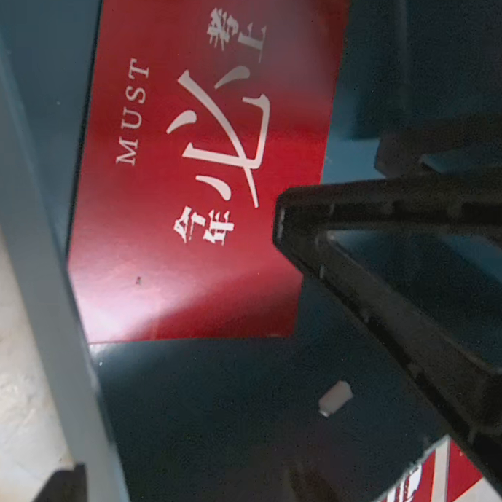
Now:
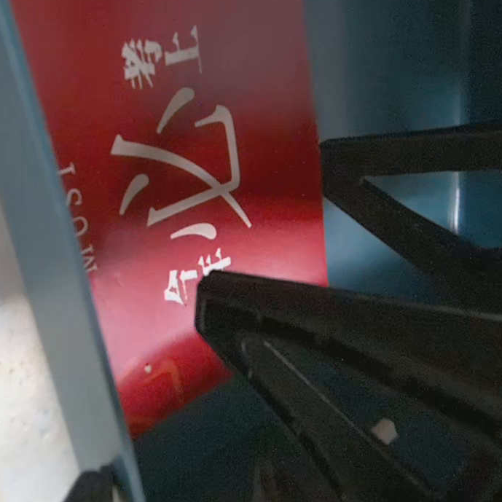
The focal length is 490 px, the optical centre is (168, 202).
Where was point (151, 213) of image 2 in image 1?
moved
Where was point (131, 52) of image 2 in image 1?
moved
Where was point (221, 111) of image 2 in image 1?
moved
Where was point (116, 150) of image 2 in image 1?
moved
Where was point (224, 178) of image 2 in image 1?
moved
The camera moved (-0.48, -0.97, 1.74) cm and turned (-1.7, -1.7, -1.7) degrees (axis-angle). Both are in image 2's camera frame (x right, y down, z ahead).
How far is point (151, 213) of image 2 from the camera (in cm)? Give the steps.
Same point in image 1: it moved, so can't triangulate
Depth ≈ 12.2 cm
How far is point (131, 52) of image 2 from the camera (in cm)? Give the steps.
Same point in image 1: it moved, so can't triangulate
Depth ≈ 10.8 cm
